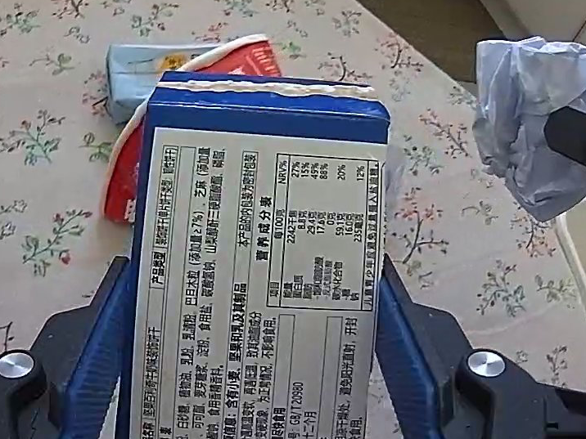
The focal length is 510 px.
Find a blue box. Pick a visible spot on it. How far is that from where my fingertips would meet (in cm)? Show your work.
Where the fingertips would meet: at (252, 276), depth: about 13.1 cm
Blue box: at (254, 265), depth: about 10.4 cm
Forward = object depth - fingertip depth = 10.4 - 13.1 = -2.7 cm
Right of the fingertips: about 0.0 cm
Down from the fingertips: about -1.0 cm
Distance = sqrt(forward^2 + right^2 + down^2) = sqrt((-2.7)^2 + 0.0^2 + (-1.0)^2) = 2.9 cm
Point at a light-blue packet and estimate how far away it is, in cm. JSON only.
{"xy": [139, 76], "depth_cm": 34.3}
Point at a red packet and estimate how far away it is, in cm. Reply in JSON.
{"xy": [245, 60], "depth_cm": 29.0}
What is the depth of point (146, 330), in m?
0.099
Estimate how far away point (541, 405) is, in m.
0.061
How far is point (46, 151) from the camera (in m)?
0.325
